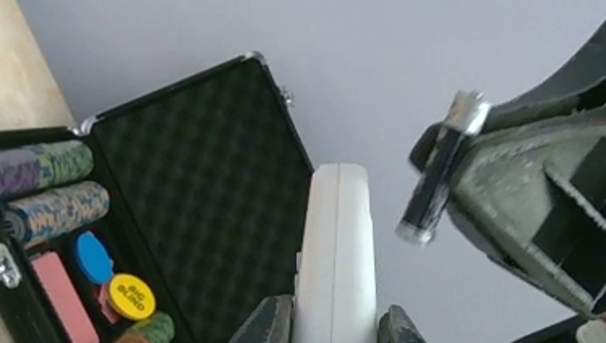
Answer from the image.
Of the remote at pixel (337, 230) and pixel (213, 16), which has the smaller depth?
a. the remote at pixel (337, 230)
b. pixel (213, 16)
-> a. the remote at pixel (337, 230)
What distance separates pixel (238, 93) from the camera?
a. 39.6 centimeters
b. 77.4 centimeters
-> b. 77.4 centimeters
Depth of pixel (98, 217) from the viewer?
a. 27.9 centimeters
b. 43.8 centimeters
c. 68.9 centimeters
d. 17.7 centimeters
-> c. 68.9 centimeters
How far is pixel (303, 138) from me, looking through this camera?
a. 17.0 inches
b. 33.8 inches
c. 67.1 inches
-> b. 33.8 inches
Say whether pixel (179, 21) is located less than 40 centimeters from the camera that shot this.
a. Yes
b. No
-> b. No
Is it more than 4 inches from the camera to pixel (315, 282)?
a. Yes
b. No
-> a. Yes
